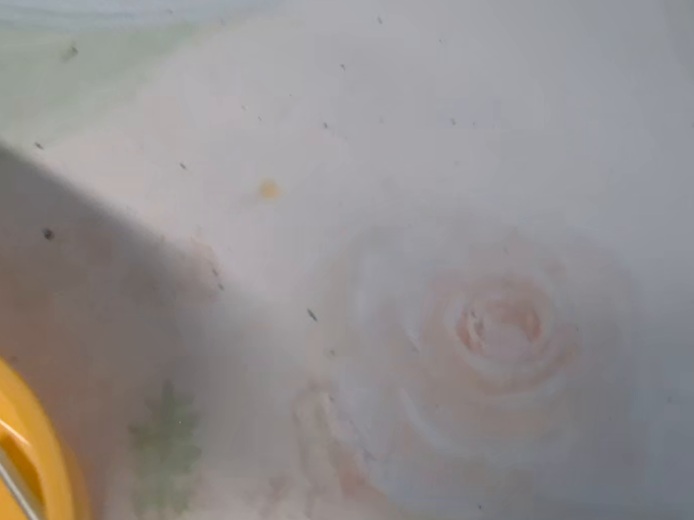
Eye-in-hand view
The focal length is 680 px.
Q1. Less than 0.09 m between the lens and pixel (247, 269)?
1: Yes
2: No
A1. 2

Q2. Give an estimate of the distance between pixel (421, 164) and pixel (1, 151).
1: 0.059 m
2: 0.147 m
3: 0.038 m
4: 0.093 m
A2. 2

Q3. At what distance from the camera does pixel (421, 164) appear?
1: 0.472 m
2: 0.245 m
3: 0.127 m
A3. 2

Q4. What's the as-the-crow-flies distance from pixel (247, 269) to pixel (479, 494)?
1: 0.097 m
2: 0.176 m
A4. 1

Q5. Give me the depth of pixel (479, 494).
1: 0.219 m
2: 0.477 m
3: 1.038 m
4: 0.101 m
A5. 1

